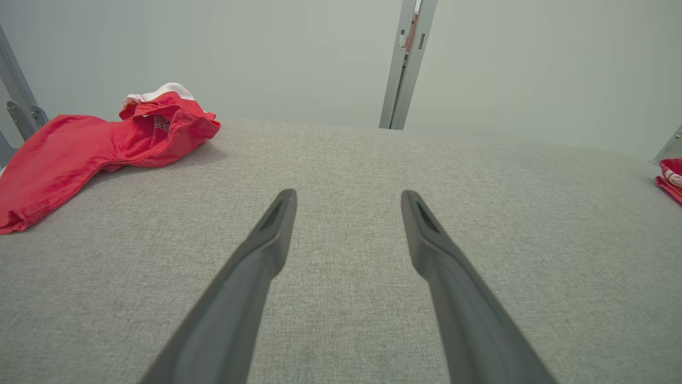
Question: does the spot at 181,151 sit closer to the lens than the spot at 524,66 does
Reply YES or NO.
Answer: YES

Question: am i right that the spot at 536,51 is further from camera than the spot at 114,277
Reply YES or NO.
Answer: YES

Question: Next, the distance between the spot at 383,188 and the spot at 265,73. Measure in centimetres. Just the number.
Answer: 54.4

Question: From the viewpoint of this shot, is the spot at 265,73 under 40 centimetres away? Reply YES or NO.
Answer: NO

